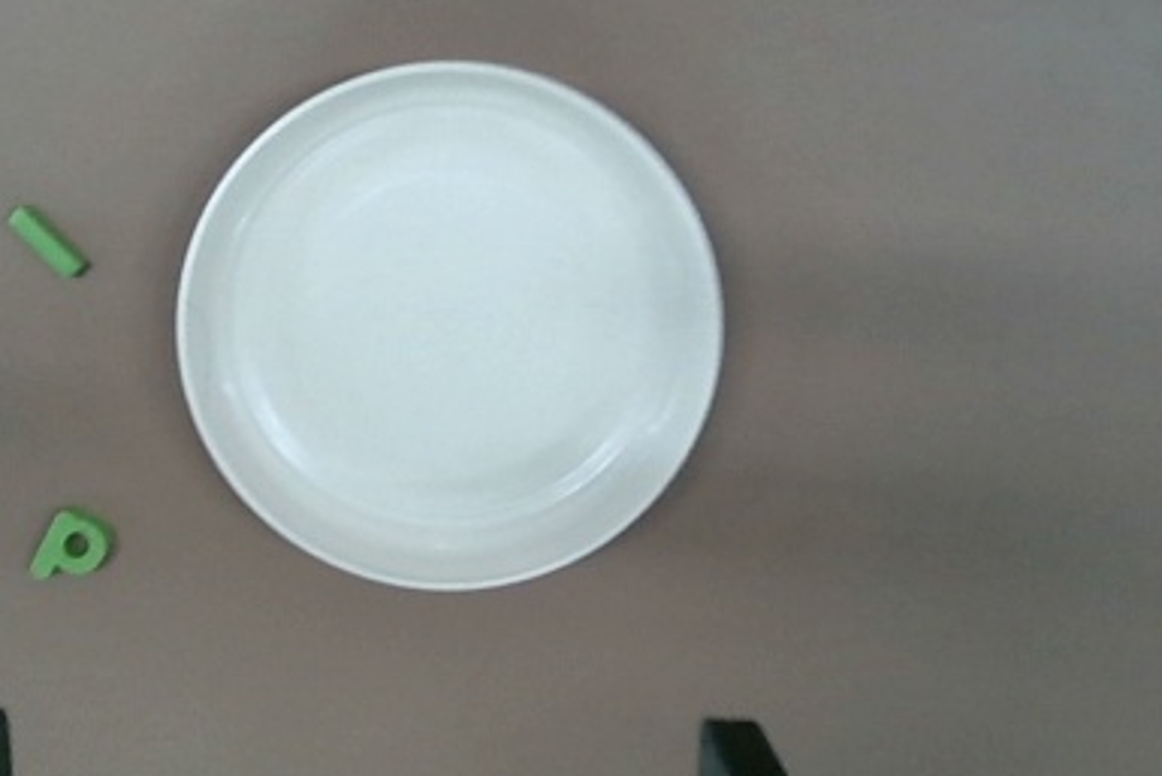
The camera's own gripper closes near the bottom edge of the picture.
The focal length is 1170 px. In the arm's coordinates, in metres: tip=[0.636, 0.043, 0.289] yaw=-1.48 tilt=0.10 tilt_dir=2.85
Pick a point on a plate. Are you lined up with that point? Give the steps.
Plate: pixel (451, 297)
Spot straight below the gripper: (433, 320)
Offset right in the image ≈ 0.007 m
Offset up in the image ≈ 0.009 m
Image right, in the arm's axes = (cos(yaw), sin(yaw)) = (cos(-1.48), sin(-1.48)) = (0.091, -0.996)
Image up, in the arm's axes = (-sin(yaw), cos(yaw)) = (0.996, 0.091)
Move = offset right × image right + offset up × image up = 0.007 × (0.091, -0.996) + 0.009 × (0.996, 0.091) = (0.010, -0.006) m
New position = tip + move = (0.636, 0.043) + (0.010, -0.006) = (0.646, 0.037) m
Distance to move = √(0.010² + (-0.006)²) = 0.012 m
Lined up (within 0.02 m)? 0.012 < 0.02, so yes
